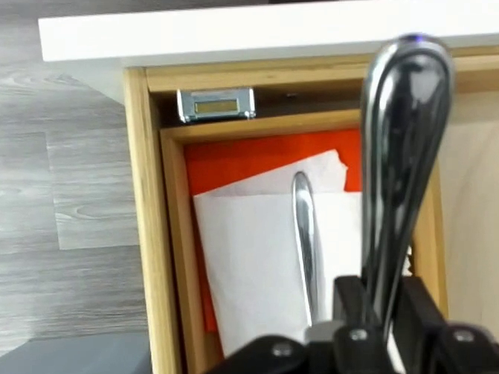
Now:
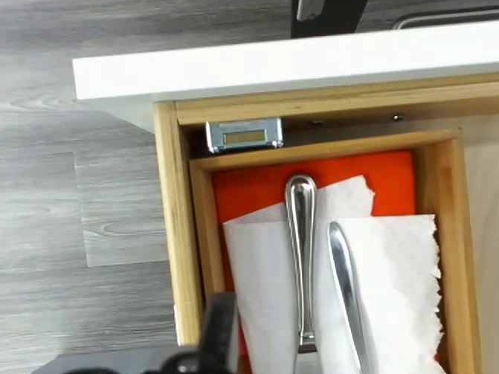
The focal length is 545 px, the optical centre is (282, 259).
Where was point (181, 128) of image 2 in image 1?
[152, 95]
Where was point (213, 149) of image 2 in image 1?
[184, 118]
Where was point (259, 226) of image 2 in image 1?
[230, 200]
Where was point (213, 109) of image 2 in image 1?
[184, 77]
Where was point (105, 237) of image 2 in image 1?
[78, 220]
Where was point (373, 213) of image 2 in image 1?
[346, 188]
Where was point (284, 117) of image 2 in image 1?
[257, 88]
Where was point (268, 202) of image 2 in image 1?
[241, 176]
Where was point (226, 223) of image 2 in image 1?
[197, 196]
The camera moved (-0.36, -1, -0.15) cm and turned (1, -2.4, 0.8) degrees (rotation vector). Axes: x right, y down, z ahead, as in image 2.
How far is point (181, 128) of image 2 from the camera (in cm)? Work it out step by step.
In image 1: (152, 95)
Lens distortion: small
With the camera's turn undone = (152, 95) rotated by (-1, 2.4, -0.8) degrees = (174, 108)
Parallax in y = 108 − 128 = -20 px
Pixels from centre = 108 − 259 = -151 px
Depth = (focal length × move down − pixels from centre × move ahead) ÷ parallax = (545 × (-1) − (-151) × (-0.15)) ÷ (-20) = (-545 − 22.65) ÷ (-20) = -567.65 ÷ (-20) = 28.4 cm
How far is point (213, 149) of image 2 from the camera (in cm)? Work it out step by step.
In image 1: (184, 118)
Lens distortion: small
With the camera's turn undone = (184, 118) rotated by (-1, 2.4, -0.8) degrees = (206, 130)
Parallax in y = 130 − 149 = -19 px
Pixels from centre = 130 − 259 = -129 px
Depth = (focal length × move down − pixels from centre × move ahead) ÷ parallax = (545 × (-1) − (-129) × (-0.15)) ÷ (-19) = (-545 − 19.35) ÷ (-19) = -564.35 ÷ (-19) = 29.7 cm
